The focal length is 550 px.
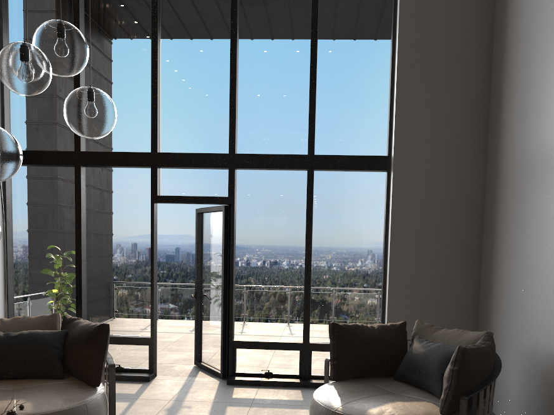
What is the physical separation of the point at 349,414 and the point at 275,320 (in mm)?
2468

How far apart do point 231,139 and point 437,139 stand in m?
2.17

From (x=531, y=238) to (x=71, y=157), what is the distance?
15.6 ft

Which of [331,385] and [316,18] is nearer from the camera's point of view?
[331,385]

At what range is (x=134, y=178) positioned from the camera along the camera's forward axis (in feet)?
20.7

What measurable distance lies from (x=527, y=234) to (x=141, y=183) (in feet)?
13.2

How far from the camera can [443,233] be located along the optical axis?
226 inches

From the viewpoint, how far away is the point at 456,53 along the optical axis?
586 cm

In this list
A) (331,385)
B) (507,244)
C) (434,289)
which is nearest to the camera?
(331,385)

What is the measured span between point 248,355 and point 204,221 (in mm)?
1731

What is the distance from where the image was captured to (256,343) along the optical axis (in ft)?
19.6

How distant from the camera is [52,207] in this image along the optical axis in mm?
6360

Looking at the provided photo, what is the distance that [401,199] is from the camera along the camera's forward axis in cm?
579

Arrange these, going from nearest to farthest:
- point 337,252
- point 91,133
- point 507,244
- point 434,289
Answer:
point 91,133
point 507,244
point 434,289
point 337,252

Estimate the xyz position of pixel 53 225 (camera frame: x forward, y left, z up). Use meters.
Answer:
(6.35, 2.53, -0.21)

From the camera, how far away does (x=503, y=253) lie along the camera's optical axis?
5024mm

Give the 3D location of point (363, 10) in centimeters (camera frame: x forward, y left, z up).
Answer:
(624, -93, 207)

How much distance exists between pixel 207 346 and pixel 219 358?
0.37 meters

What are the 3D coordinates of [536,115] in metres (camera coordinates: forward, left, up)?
(4.51, -2.07, 0.72)

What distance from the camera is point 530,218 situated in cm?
444

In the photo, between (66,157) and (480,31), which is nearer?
(480,31)

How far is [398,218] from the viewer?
578 cm

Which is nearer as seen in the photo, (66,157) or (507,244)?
(507,244)
